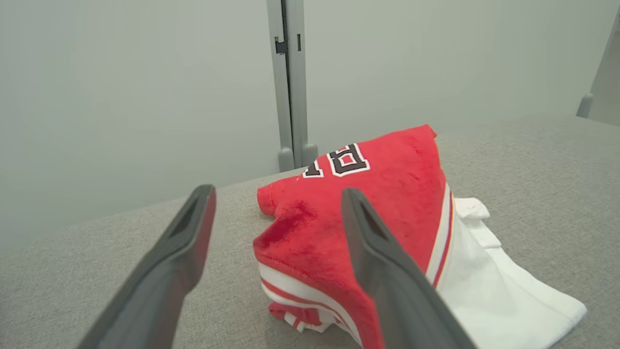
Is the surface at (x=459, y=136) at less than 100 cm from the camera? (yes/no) yes
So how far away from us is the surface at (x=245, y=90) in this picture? 70.3 cm
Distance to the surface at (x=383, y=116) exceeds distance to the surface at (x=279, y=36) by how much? 19.8 cm
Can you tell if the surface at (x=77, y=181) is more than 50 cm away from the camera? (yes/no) yes
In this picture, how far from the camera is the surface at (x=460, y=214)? 26.5 cm
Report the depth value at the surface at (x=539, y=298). 24.1 cm
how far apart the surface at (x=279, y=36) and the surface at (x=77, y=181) 54.4 cm
